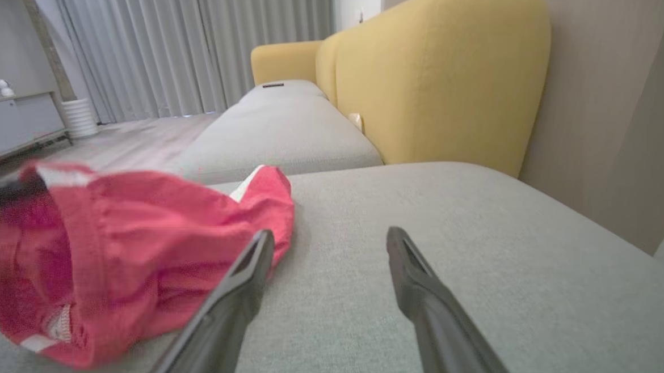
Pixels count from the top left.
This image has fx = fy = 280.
the garment at pixel 132,255 camera depth (millimetres): 183
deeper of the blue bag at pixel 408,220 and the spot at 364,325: not in this picture
